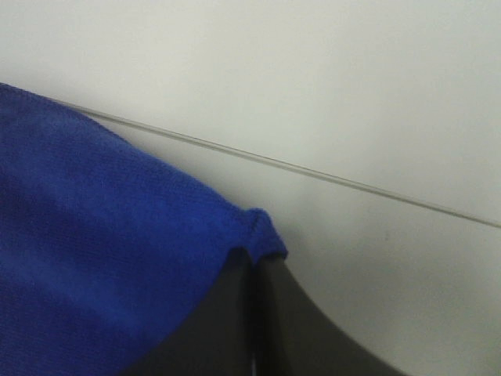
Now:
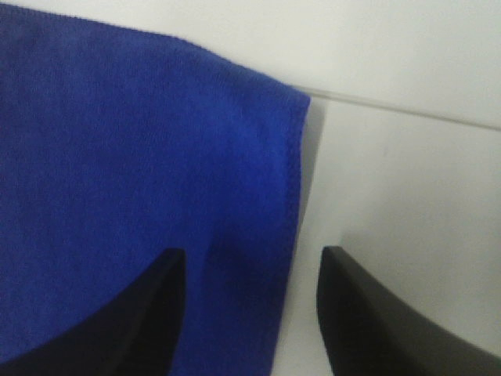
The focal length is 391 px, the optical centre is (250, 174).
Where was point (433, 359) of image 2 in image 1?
on the gripper
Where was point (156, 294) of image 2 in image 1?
on the gripper
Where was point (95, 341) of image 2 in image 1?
on the gripper
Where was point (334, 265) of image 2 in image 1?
on the gripper
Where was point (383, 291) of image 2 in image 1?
on the gripper
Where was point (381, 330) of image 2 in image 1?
on the gripper
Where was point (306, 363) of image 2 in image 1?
out of view
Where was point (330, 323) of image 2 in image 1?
on the gripper
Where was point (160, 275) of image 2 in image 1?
on the gripper
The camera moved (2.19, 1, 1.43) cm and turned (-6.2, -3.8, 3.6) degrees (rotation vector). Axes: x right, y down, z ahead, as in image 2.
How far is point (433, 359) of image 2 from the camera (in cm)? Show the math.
In image 1: it moves with the camera, so can't triangulate
Estimated depth ~ 6.4 cm
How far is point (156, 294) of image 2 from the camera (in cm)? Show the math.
In image 1: it moves with the camera, so can't triangulate
Estimated depth ~ 8.9 cm
